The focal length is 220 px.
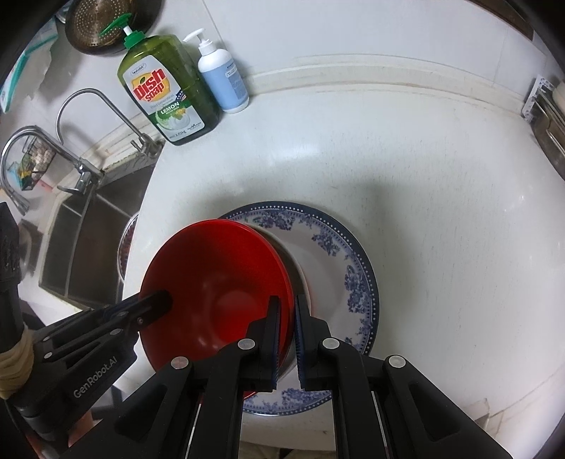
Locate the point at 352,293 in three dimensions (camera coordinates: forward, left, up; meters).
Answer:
(0.185, -0.060, -0.045)

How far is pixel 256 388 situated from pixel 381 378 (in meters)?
0.045

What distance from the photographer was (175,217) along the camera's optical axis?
0.291 meters

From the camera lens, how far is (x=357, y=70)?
293mm

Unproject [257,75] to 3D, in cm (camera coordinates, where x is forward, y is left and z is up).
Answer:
(32.1, 5.4, 31.9)

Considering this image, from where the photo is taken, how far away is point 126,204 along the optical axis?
1.753ft

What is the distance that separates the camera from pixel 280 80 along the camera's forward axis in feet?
1.077

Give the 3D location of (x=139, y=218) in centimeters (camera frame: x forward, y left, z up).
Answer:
(31.4, 25.2, 4.3)

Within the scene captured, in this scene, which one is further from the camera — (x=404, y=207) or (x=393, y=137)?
(x=393, y=137)

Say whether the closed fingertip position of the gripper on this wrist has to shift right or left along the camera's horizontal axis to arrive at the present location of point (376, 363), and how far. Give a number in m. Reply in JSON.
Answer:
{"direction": "right", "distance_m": 0.033}

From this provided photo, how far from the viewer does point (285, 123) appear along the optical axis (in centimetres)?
30.8

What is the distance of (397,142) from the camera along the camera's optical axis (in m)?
0.254

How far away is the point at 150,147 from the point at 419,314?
0.542 m

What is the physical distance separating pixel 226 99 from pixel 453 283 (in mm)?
432

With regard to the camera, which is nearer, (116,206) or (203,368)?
(203,368)

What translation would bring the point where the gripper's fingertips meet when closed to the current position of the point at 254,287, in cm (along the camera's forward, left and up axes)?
(3.5, 2.5, 0.2)

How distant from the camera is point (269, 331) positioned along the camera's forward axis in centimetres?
8.8

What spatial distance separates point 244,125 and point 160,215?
205 mm

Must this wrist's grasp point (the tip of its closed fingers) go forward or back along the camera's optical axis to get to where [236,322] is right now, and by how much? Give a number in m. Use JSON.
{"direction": "forward", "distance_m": 0.036}

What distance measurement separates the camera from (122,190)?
18.27 inches

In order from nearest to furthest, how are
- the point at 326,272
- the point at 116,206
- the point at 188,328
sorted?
the point at 188,328 → the point at 326,272 → the point at 116,206

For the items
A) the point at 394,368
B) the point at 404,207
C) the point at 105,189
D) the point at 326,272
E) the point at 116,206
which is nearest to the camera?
the point at 394,368

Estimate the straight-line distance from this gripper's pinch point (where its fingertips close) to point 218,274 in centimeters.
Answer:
7.0

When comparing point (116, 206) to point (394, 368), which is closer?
point (394, 368)

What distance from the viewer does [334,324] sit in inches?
7.18

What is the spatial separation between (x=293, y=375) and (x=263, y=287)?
0.300 feet

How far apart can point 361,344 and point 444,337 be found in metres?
0.099
